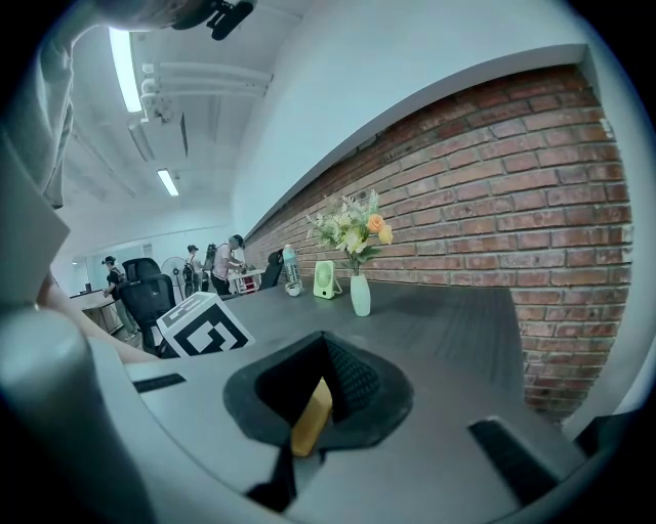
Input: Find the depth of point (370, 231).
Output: I'd estimate 12.9 inches.
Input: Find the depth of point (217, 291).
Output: I'd estimate 84.6 inches.
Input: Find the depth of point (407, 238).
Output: I'd estimate 24.1 inches.
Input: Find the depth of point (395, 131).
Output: I'd estimate 20.8 inches.
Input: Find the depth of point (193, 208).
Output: I'd estimate 137.8 inches.
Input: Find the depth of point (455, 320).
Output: I'd estimate 11.8 inches.
